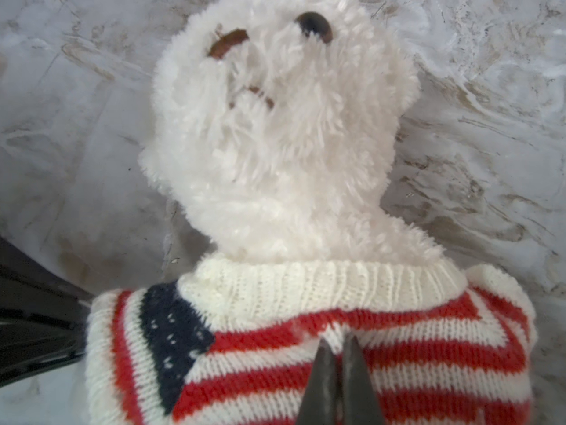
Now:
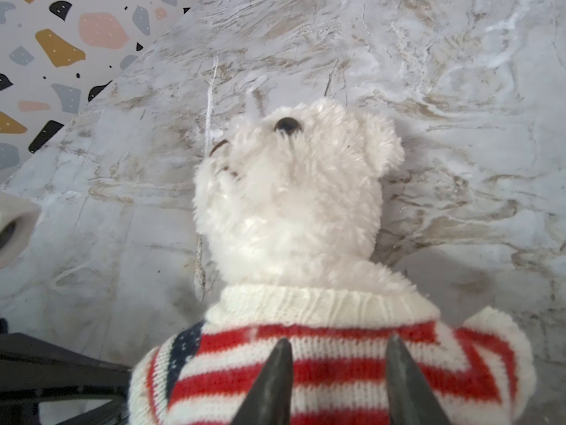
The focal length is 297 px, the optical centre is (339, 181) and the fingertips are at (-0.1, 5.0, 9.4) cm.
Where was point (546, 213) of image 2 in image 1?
[550, 250]
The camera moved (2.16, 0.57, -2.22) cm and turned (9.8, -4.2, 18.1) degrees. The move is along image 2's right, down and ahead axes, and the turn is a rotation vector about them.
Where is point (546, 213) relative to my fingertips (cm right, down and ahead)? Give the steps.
Match in image 1: (550, 250)
Lens distortion: small
Corrected for the turn = (550, 250) rotated by (-9.8, 4.2, -18.1) degrees = (614, 230)
Shift in x = 614 - 546 = 68 px
Pixels from centre = 614 - 339 = 275 px
Depth = (focal length * move right - pixels from centre * move ahead) / shift = (297 * 2.16 - 275 * (-2.22)) / 68 = (641.52 - (-610.5)) / 68 = 1252.02 / 68 = 18.4 cm
Right of the camera ~ 12.9 cm
Down from the camera ~ 1.8 cm
Offset = (right, down, depth) - fingertips = (12.9, 1.8, 18.4) - (-0.1, 5.0, 9.4) = (13.0, -3.2, 9.0) cm
If I closed now, would that point be between the fingertips? no
